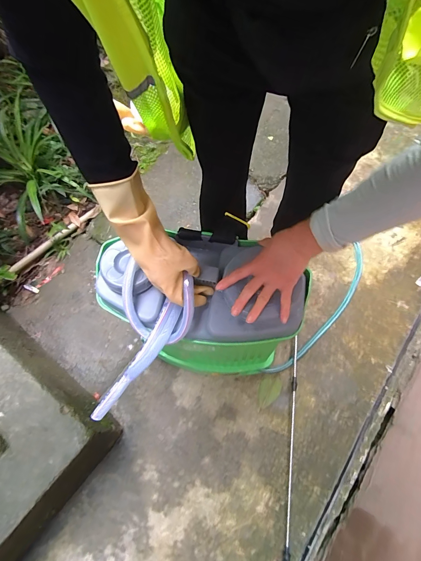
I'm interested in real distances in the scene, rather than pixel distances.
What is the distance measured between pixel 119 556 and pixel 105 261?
2.542 ft

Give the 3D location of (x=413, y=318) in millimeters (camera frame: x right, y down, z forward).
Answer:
(707, 132, 1040)

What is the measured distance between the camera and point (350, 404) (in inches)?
35.97

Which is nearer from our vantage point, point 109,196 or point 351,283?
point 109,196

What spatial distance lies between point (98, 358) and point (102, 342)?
5.4 cm

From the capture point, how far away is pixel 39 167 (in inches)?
44.43

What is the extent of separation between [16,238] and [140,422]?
2.678ft

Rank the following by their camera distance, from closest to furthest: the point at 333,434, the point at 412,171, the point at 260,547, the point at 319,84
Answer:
the point at 412,171 < the point at 319,84 < the point at 260,547 < the point at 333,434

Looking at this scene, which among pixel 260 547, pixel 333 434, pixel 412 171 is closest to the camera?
pixel 412 171

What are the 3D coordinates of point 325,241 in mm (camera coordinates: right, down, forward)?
(151, -51, 391)

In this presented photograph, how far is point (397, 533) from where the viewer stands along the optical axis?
1.963 feet

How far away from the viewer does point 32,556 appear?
759mm

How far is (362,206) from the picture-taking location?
32.9 cm

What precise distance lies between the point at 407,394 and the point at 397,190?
82.0 centimetres

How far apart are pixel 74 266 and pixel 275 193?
86.8 centimetres

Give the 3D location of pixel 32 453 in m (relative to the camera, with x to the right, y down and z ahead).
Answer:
(-0.372, 0.364, 0.626)

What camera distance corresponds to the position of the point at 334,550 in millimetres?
727

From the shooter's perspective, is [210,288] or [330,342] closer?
[210,288]

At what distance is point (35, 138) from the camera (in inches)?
46.29

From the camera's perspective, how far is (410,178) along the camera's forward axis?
11.02 inches

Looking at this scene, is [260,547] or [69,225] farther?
[69,225]

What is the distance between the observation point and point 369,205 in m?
0.321

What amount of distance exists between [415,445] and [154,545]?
0.698 meters
